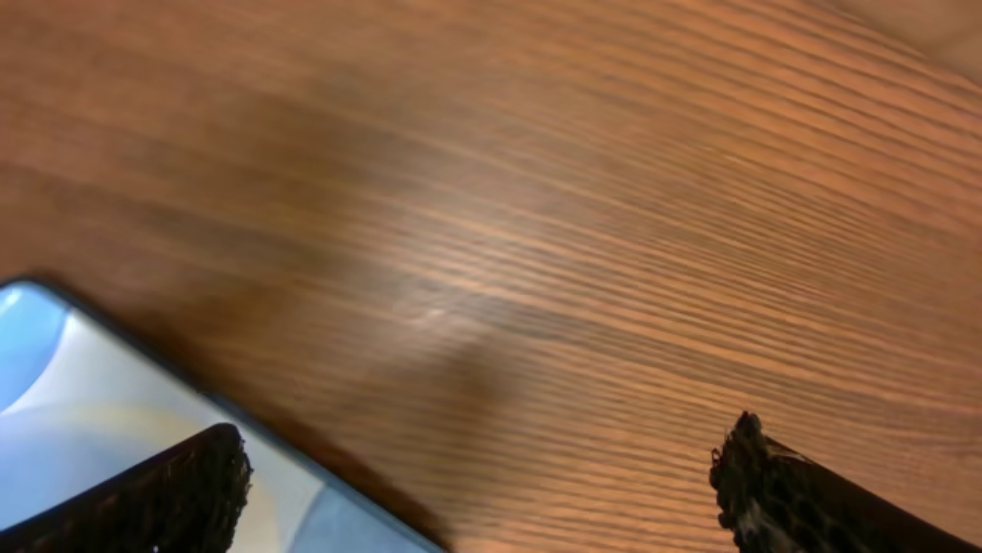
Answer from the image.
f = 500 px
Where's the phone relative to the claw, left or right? left
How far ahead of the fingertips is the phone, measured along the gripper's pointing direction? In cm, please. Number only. 4.0
